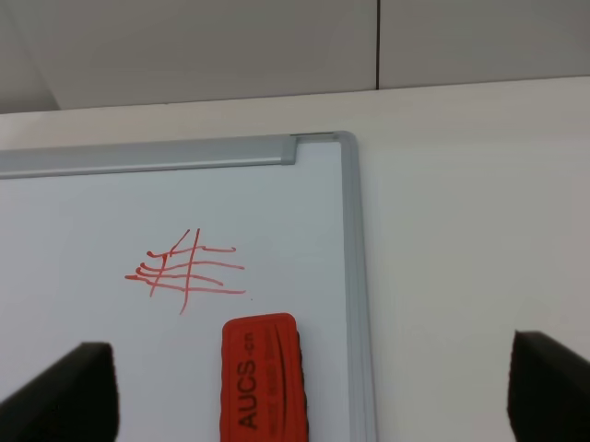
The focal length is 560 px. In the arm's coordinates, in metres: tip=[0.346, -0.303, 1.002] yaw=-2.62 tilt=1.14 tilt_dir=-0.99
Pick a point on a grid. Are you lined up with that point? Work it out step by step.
Grid: pixel (188, 269)
Going straight down, the gripper lands: below the image
Offset right in the image ≈ -0.120 m
Offset up in the image ≈ 0.252 m
Image right, in the arm's axes = (cos(yaw), sin(yaw)) = (cos(-2.62), sin(-2.62)) = (-0.867, -0.498)
Image up, in the arm's axes = (-sin(yaw), cos(yaw)) = (0.498, -0.867)
Move = offset right × image right + offset up × image up = -0.120 × (-0.867, -0.498) + 0.252 × (0.498, -0.867) = (0.230, -0.159) m
New position = tip + move = (0.346, -0.303) + (0.230, -0.159) = (0.576, -0.462) m
Distance to move = √(0.230² + (-0.159)²) = 0.280 m
Lined up (within 0.02 m)? 0.280 ≥ 0.02, so no
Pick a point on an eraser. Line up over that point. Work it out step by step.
Eraser: pixel (259, 377)
Going straight down, the gripper lands: below the image
Offset right in the image ≈ -0.048 m
Offset up in the image ≈ 0.127 m
Image right, in the arm's axes = (cos(yaw), sin(yaw)) = (cos(-2.62), sin(-2.62)) = (-0.867, -0.498)
Image up, in the arm's axes = (-sin(yaw), cos(yaw)) = (0.498, -0.867)
Move = offset right × image right + offset up × image up = -0.048 × (-0.867, -0.498) + 0.127 × (0.498, -0.867) = (0.105, -0.086) m
New position = tip + move = (0.346, -0.303) + (0.105, -0.086) = (0.451, -0.389) m
Distance to move = √(0.105² + (-0.086)²) = 0.136 m
Lined up before moving (within 0.02 m)? 0.136 ≥ 0.02, so no
